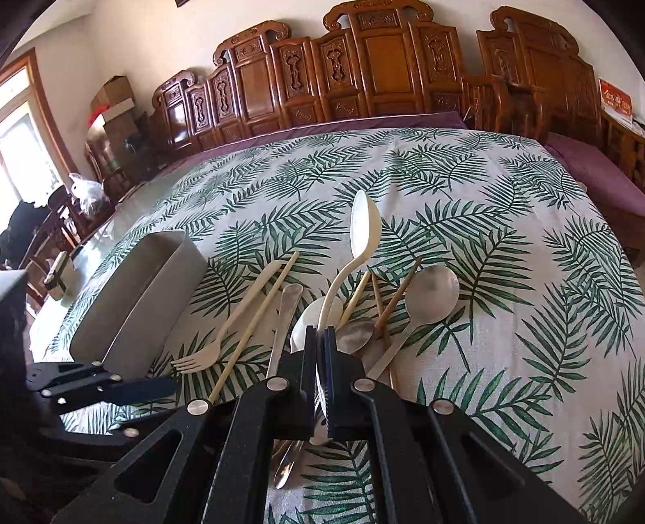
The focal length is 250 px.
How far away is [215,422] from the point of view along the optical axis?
0.200ft

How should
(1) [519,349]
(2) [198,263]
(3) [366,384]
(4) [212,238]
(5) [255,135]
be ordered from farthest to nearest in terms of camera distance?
(5) [255,135] > (4) [212,238] > (2) [198,263] > (1) [519,349] > (3) [366,384]

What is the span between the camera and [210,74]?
1116mm

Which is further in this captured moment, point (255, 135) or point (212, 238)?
point (255, 135)

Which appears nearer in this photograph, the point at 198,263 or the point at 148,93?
the point at 198,263

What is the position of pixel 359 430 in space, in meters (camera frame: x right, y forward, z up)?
(0.012, 0.064, -0.051)

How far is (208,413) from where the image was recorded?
59 millimetres

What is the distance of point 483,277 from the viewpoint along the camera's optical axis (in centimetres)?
19.0

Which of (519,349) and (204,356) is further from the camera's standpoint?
(204,356)

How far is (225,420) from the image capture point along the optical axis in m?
0.064

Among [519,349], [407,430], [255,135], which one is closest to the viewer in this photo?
[407,430]

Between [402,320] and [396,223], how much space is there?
0.122 meters

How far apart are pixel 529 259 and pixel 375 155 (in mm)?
308

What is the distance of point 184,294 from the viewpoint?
0.819 ft

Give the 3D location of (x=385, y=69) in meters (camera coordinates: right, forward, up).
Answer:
(0.285, 0.868, 0.871)

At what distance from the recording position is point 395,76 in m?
0.872

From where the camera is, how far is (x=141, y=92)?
1.284 m

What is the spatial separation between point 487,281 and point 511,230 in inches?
3.39

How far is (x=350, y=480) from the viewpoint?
0.110 metres

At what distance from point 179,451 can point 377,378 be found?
0.137 meters

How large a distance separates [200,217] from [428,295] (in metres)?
0.385

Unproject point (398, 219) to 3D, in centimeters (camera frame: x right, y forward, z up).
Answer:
(8.4, 27.0, 4.7)

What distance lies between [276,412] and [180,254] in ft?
0.749
